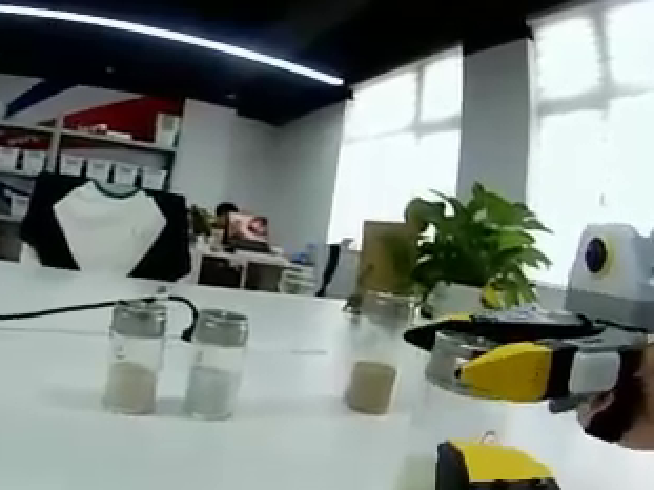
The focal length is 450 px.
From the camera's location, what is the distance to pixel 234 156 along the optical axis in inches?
208.57

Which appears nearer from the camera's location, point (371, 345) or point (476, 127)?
point (371, 345)

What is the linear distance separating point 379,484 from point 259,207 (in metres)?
5.304

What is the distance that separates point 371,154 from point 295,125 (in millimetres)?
1575

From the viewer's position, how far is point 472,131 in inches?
118.51

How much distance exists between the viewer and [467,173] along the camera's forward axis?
118.40 inches

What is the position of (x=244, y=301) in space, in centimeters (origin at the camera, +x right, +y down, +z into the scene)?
(-19.3, 13.5, 103.2)

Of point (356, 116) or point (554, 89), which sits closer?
point (554, 89)

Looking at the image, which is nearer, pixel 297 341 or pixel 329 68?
pixel 297 341

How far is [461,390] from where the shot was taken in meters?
0.220

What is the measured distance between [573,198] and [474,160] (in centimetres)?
82.7

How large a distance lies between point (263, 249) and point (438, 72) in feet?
6.696

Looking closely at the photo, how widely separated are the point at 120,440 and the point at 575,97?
287.0cm

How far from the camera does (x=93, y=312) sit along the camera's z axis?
2.024 feet

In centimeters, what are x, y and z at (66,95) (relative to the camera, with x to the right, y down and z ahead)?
(-294.6, -180.7, 430.9)

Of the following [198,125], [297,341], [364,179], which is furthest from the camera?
[198,125]

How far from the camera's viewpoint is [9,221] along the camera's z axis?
3829 millimetres

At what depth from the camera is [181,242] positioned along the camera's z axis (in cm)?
117.9

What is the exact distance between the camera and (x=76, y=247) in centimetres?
102.0

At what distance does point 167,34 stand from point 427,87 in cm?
223.1

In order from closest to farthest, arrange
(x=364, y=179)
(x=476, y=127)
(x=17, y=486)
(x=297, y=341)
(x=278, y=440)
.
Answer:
(x=17, y=486)
(x=278, y=440)
(x=297, y=341)
(x=476, y=127)
(x=364, y=179)

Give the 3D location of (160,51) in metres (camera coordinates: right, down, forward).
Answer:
(-1.663, -2.088, 4.151)

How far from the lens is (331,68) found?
414.8 cm
